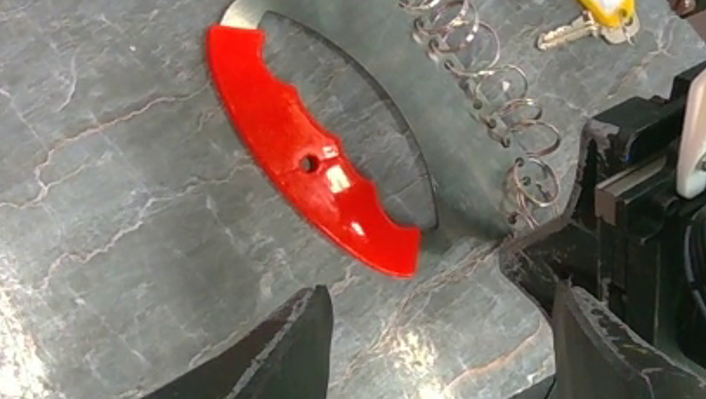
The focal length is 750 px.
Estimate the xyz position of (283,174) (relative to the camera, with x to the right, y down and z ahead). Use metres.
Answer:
(-0.024, -0.009, 0.281)

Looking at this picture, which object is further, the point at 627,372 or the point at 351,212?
the point at 351,212

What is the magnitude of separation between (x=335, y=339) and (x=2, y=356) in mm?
112

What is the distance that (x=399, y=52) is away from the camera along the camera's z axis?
298mm

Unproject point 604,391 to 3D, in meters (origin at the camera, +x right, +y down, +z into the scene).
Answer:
(0.035, 0.027, 0.101)

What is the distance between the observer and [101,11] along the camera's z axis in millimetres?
269

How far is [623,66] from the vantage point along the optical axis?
32.7cm

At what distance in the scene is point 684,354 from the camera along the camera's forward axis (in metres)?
0.194

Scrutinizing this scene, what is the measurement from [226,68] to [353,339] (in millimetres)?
111

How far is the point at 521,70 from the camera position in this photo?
312 mm

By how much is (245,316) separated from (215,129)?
69mm

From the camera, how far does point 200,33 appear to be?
0.277 meters

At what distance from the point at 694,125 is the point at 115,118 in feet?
0.625

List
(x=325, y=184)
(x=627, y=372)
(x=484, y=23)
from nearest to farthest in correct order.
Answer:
(x=627, y=372) < (x=325, y=184) < (x=484, y=23)

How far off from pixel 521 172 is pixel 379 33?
83 mm

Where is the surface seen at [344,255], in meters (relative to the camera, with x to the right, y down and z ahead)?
(-0.002, 0.022, 0.291)

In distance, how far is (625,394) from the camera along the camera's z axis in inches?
3.56

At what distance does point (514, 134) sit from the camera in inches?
12.25

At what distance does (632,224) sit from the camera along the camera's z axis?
0.173m

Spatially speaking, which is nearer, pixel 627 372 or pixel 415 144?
pixel 627 372

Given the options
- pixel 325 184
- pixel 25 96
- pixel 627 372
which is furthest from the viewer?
pixel 325 184

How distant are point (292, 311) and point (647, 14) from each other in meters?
0.268

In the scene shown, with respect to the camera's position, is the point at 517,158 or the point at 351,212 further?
the point at 517,158
